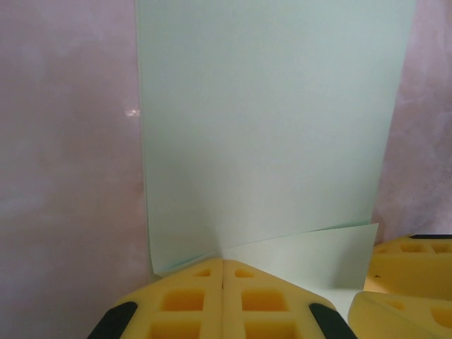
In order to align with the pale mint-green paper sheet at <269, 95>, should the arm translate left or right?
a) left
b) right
b
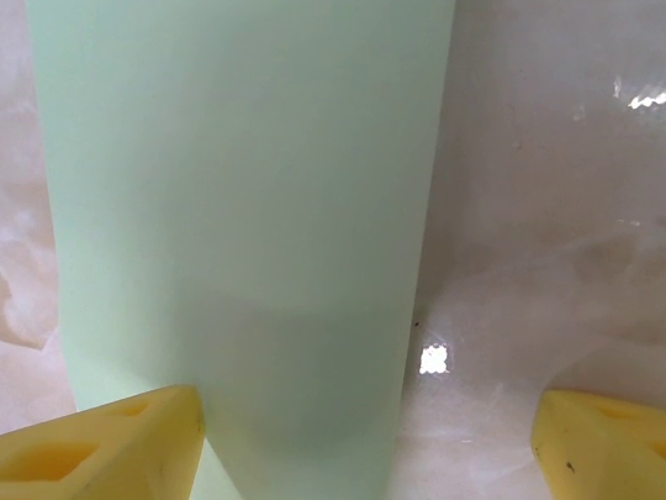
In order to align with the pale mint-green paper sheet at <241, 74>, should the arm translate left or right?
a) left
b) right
a
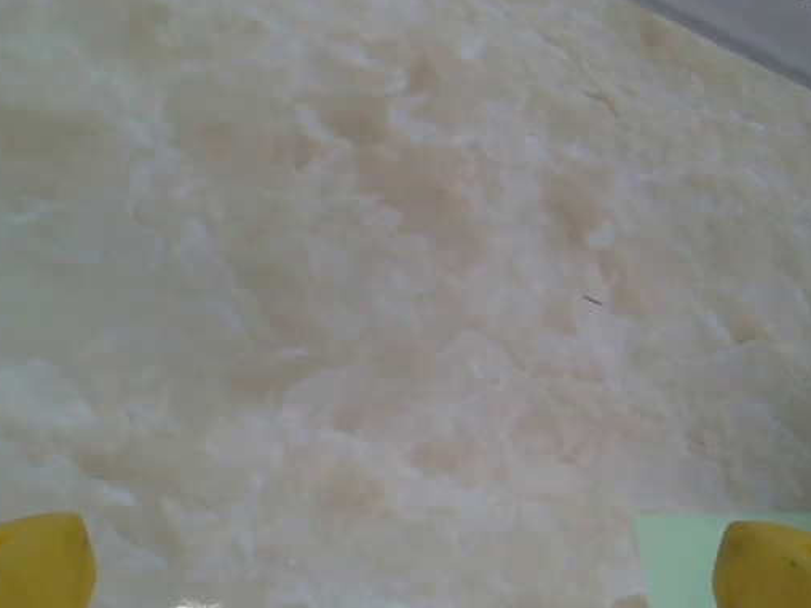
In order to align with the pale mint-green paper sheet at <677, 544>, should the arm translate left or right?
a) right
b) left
a
